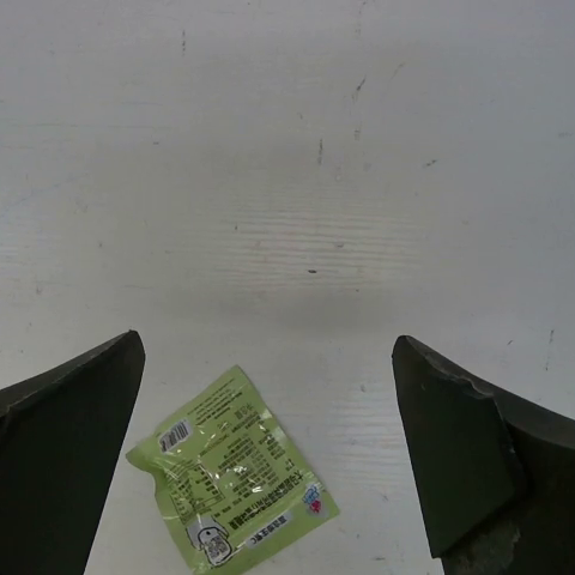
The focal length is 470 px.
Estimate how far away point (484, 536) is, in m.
0.084
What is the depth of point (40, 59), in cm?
27.7
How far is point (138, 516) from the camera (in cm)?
28.2
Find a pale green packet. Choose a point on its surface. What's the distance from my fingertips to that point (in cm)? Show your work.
Where the fingertips would meet: at (266, 346), depth ≈ 14.9 cm
Pale green packet: at (240, 494), depth ≈ 26.8 cm
Forward = object depth - fingertip depth = 26.8 - 14.9 = 11.9 cm
Right of the fingertips ≈ -2.0 cm
Down from the fingertips ≈ 9.8 cm
Distance = √(forward² + right² + down²) = √(11.9² + (-2.0)² + 9.8²) = 15.5 cm
